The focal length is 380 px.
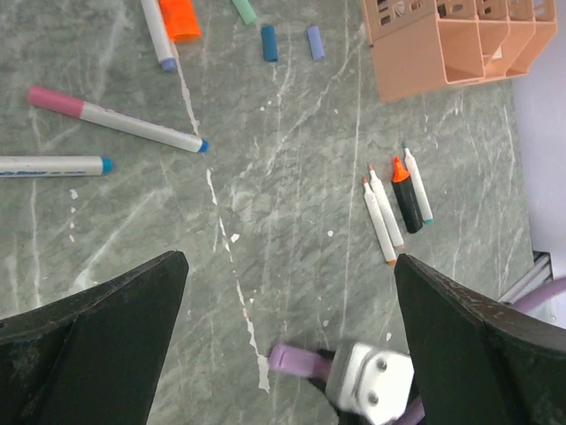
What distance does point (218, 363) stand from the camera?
0.33 m

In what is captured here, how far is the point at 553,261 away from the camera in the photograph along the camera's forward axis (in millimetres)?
728

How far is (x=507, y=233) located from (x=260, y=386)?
50.9cm

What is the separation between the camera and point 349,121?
0.42 m

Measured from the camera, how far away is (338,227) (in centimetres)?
41.1

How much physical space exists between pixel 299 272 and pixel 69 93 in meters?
0.24

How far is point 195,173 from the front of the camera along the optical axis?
0.32 meters

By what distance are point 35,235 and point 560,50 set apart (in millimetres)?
783

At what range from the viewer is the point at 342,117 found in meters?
0.41

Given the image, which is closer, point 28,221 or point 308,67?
point 28,221

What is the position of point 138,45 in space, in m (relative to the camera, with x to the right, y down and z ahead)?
(-0.109, -0.127, 0.296)

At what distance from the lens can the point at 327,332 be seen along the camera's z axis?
40.2 cm

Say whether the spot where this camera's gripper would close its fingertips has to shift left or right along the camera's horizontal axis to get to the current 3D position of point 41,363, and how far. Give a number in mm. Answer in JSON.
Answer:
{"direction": "left", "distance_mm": 46}

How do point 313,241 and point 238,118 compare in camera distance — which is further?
point 313,241

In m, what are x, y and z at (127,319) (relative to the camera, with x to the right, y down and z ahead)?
(-0.041, 0.028, 0.103)

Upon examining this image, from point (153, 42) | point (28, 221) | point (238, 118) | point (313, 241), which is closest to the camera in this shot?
point (28, 221)

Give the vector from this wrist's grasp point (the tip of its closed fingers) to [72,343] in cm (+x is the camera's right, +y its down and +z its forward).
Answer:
(-4.6, 0.8, -6.9)

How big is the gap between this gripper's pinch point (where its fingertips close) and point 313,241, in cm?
24.5

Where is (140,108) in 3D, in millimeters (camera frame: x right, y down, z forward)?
(-108, -79, 296)

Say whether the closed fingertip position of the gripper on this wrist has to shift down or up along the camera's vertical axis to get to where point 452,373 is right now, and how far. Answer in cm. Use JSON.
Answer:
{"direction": "down", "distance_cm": 2.0}

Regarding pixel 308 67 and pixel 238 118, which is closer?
pixel 238 118

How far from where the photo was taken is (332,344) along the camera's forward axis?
406 millimetres

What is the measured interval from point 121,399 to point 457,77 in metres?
0.46

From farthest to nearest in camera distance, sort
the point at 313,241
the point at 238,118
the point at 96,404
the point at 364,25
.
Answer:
the point at 364,25 → the point at 313,241 → the point at 238,118 → the point at 96,404

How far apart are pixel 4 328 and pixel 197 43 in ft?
0.96

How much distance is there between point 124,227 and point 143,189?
0.107 feet

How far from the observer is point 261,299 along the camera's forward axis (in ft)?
1.17
